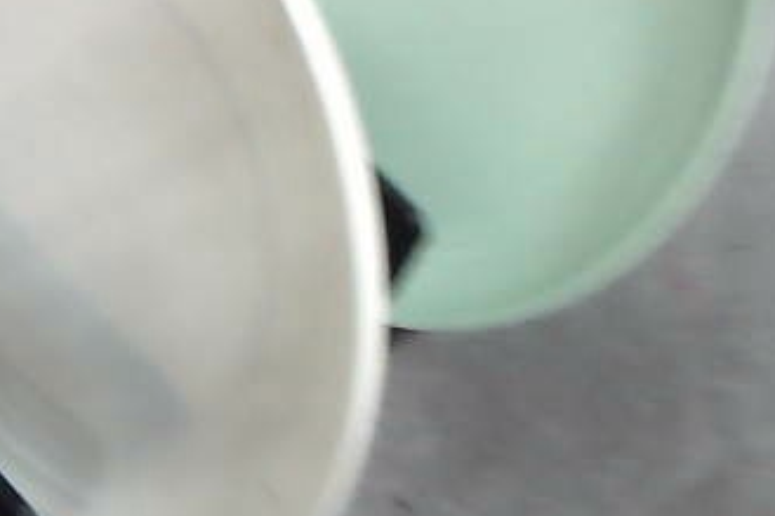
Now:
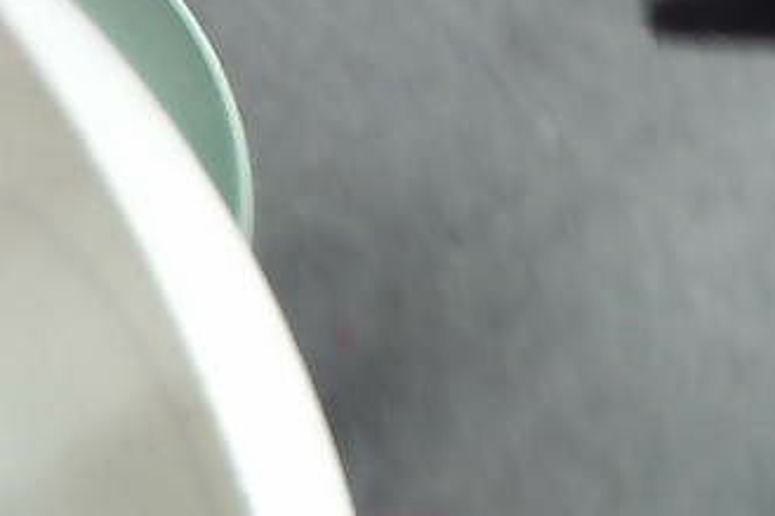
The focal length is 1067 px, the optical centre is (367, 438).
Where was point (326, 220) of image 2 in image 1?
hidden
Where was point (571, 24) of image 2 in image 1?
out of view
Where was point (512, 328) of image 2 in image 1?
out of view
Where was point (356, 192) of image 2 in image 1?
hidden
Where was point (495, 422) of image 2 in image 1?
out of view
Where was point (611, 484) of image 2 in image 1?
out of view
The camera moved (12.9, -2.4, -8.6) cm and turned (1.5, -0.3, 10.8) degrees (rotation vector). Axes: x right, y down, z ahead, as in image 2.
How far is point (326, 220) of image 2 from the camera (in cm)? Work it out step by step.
Same point in image 1: hidden, so can't triangulate
Depth ≈ 55.0 cm
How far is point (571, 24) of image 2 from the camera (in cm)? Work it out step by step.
Same point in image 1: out of view, so can't triangulate
Depth ≈ 65.2 cm
